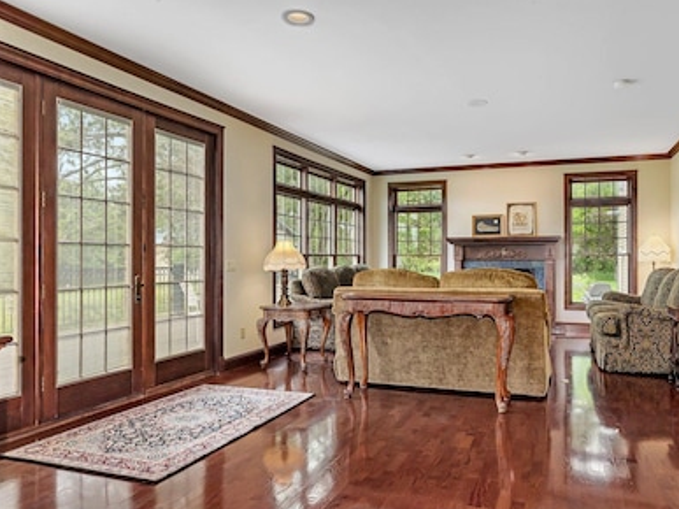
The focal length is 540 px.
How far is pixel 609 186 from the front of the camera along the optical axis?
7.65m

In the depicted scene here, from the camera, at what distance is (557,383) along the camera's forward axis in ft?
15.0

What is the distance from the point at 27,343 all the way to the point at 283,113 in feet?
10.1

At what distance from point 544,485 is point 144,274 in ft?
10.8

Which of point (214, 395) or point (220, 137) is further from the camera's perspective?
point (220, 137)

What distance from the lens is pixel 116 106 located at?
4204mm

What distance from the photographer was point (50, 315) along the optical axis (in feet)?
12.3

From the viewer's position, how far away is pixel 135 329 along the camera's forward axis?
4.37m

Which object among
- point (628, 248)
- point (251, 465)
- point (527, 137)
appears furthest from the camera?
point (628, 248)

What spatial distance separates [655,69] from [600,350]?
2.52 m

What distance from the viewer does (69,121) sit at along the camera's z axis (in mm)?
3884

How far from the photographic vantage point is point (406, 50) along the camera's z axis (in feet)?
12.3

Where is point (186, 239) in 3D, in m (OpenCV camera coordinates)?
(-1.33, -0.13, 4.96)

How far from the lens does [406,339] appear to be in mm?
4441

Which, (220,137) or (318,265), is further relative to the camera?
(318,265)

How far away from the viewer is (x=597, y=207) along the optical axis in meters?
7.69

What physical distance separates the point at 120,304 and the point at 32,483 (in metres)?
1.67

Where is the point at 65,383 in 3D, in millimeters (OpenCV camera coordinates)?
(-1830, 870, 3855)

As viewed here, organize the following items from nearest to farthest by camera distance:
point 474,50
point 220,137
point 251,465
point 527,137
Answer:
point 251,465 → point 474,50 → point 220,137 → point 527,137

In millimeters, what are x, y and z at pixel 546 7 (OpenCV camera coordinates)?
(1197, -1420, 3030)

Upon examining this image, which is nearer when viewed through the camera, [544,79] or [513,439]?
[513,439]

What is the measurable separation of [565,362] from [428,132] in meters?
2.95

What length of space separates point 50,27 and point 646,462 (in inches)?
171
